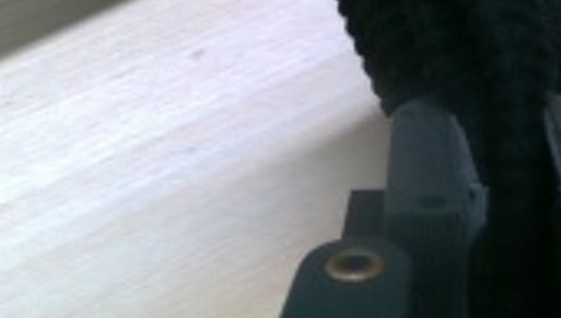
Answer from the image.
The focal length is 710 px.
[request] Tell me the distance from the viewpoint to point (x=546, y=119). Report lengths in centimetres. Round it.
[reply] It's roughly 9 centimetres from the lens.
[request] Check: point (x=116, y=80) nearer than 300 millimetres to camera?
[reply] yes
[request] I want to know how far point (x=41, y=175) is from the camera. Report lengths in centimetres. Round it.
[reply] Looks like 18 centimetres.
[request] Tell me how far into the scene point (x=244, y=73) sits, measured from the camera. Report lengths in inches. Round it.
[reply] Approximately 7 inches.
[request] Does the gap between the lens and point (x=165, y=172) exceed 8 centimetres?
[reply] yes
